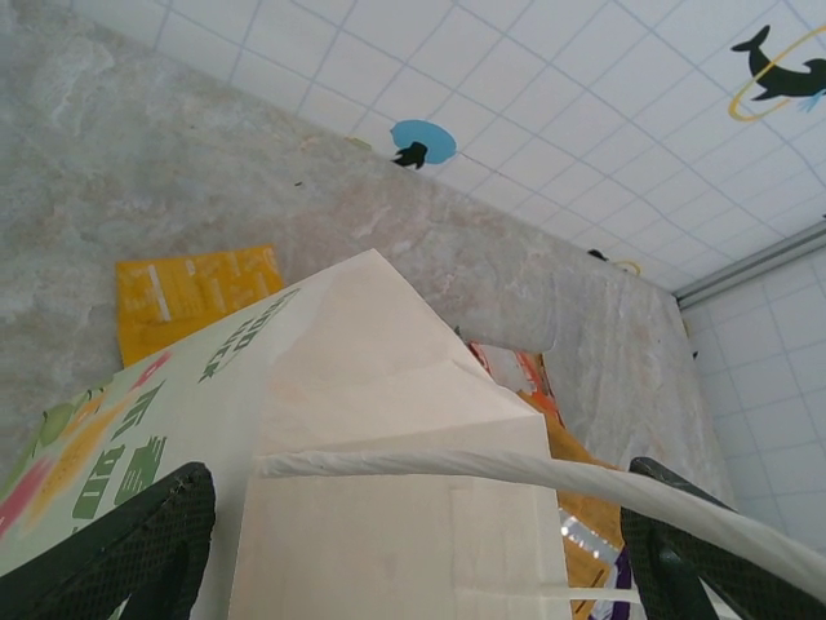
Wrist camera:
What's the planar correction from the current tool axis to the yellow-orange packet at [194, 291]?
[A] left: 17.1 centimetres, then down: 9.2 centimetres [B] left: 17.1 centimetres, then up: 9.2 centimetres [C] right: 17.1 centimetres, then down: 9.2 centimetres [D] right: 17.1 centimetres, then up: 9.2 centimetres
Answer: A
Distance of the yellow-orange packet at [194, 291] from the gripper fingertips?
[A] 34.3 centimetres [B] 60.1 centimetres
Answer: A
